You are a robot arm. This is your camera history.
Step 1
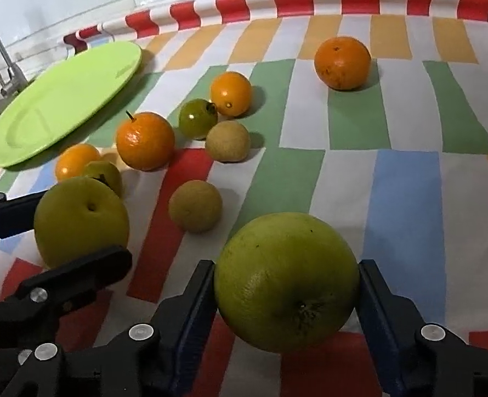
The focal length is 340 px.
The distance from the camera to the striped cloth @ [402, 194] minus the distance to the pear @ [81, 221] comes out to 30 mm.
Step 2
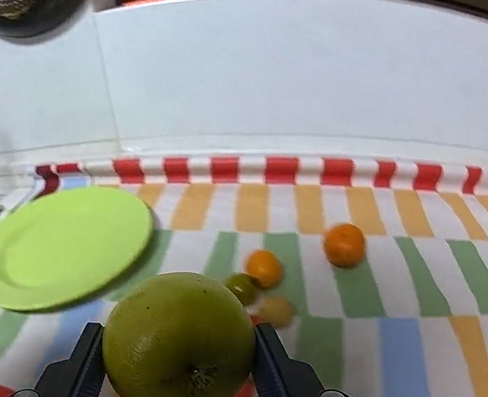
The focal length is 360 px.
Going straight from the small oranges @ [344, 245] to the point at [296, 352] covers 113 mm.
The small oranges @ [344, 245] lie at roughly 321 mm from the camera.
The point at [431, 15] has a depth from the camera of 367 mm.
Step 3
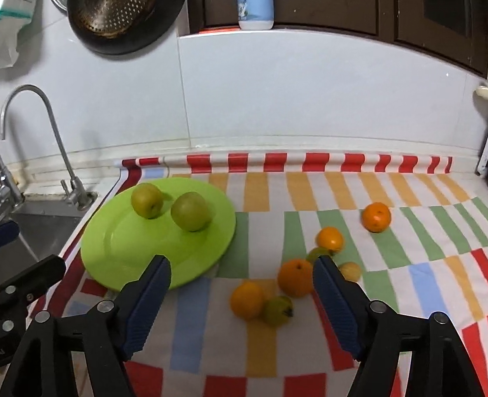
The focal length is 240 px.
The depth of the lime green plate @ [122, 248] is 287 mm.
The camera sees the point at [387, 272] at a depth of 243 mm.
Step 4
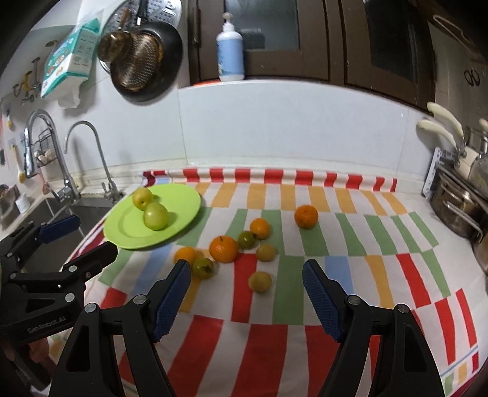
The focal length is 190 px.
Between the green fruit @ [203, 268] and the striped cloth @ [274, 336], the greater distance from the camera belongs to the green fruit.
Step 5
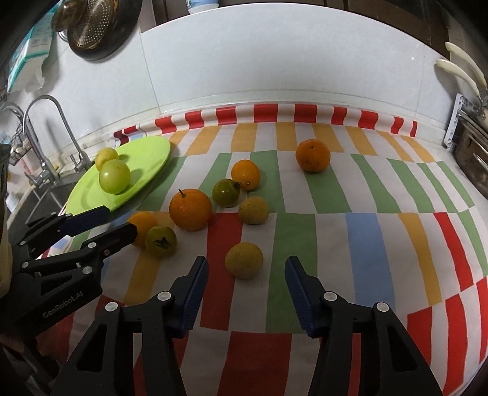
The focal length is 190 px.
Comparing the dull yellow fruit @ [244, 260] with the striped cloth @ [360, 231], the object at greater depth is the striped cloth.
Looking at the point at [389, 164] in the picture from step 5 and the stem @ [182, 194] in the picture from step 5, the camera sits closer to the stem @ [182, 194] in the picture from step 5.
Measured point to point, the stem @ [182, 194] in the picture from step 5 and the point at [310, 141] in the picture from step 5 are 154 mm apart.
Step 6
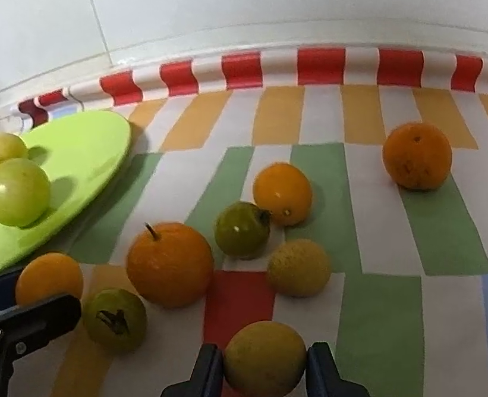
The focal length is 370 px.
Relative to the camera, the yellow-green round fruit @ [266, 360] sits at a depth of 103 mm.
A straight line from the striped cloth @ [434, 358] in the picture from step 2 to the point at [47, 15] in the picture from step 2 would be 556 mm long.
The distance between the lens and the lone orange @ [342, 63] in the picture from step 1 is 214 mm.
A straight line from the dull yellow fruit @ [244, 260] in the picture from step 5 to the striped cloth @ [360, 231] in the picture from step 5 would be 113 mm long.
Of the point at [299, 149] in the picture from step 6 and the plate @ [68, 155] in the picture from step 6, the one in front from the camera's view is the point at [299, 149] in the picture from step 6.
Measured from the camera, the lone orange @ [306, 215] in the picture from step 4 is 302 mm away.
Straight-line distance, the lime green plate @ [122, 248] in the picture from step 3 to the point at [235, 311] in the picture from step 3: 178 mm.
